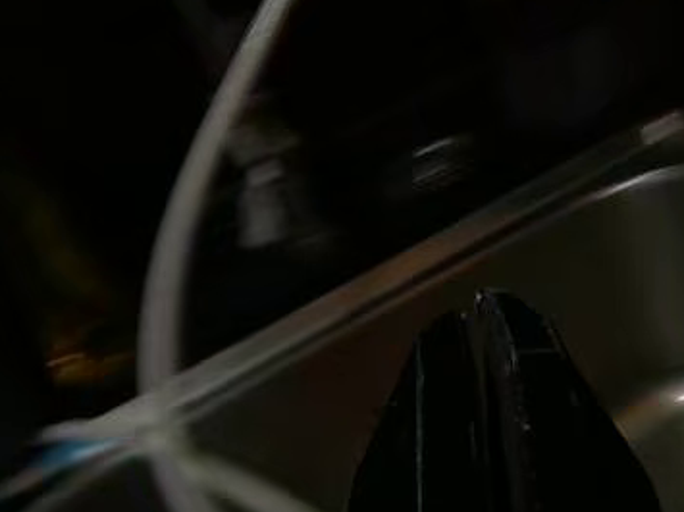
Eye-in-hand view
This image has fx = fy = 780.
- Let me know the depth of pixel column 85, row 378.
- The depth is 47.6 centimeters.
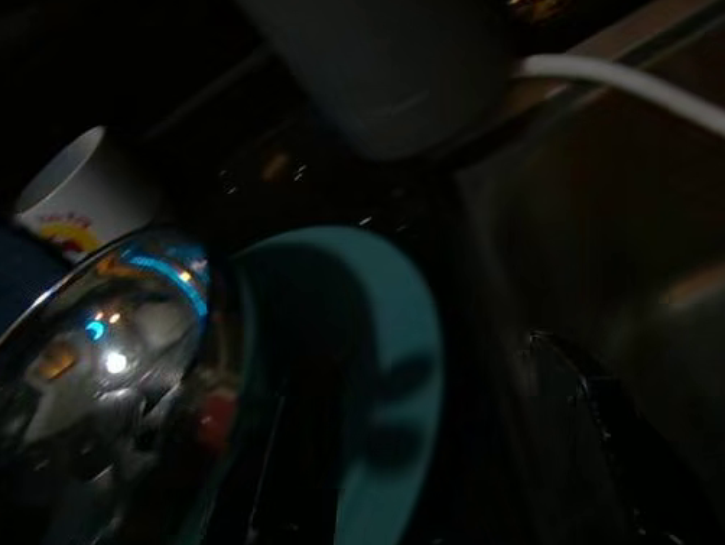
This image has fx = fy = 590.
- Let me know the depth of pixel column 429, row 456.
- The depth is 18.1 centimeters.
